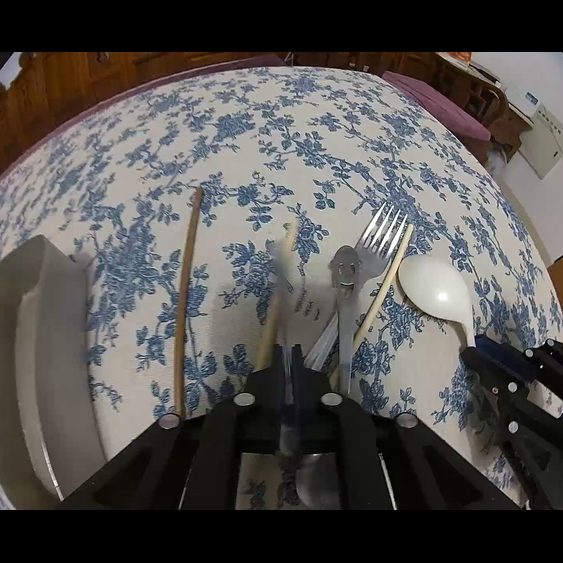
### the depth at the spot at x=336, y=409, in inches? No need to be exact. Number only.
3

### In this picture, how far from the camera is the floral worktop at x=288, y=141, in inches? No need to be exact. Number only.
9

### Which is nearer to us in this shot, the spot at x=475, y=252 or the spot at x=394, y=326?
spot at x=394, y=326

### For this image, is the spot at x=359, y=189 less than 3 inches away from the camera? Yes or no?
No.

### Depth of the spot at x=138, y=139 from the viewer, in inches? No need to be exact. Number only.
9

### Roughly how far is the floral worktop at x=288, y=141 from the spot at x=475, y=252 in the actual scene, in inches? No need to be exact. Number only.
9

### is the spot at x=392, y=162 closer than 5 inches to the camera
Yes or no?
No.

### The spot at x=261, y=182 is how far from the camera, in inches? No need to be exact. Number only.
8

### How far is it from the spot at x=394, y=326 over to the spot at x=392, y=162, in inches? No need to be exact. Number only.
7

